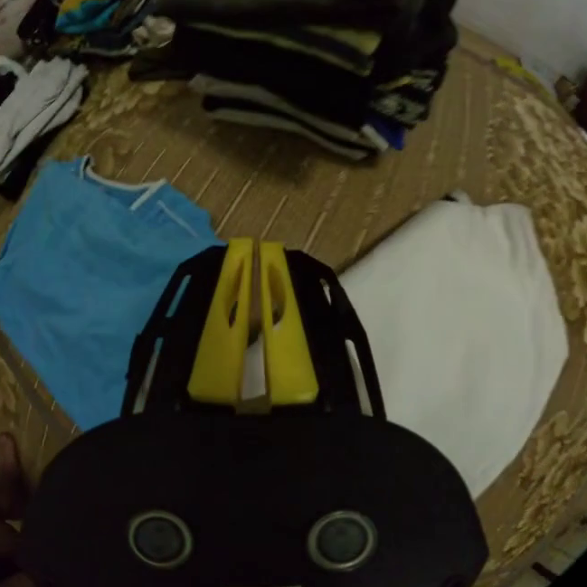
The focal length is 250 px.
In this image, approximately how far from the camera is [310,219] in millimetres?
360

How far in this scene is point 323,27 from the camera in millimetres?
147

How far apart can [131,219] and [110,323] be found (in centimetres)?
17.3

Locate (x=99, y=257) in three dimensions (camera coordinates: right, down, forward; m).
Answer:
(-0.317, -0.050, 0.337)

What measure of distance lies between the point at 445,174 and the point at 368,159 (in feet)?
0.459

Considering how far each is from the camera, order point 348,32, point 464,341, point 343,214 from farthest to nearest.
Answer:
point 343,214 → point 464,341 → point 348,32

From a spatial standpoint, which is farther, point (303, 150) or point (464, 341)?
point (303, 150)

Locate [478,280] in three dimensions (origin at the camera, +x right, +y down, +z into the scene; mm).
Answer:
(229, -7, 274)

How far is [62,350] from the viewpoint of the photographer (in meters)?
0.326

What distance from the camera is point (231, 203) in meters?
0.368

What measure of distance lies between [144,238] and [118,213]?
7.7cm

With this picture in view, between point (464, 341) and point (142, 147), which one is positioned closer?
point (464, 341)

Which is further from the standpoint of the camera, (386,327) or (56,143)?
(56,143)

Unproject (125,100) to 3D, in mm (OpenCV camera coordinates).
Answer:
(-400, -457, 407)

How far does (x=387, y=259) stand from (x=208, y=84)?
1.237ft

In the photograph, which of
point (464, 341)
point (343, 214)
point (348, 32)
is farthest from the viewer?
point (343, 214)

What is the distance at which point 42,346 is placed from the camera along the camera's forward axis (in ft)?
1.089

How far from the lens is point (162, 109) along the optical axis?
398mm

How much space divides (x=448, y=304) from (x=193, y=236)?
35.2 cm

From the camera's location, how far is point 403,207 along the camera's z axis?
35.8cm

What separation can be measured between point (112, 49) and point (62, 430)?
3.213 ft

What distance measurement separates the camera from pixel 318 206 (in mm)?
361

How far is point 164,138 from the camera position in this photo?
389mm
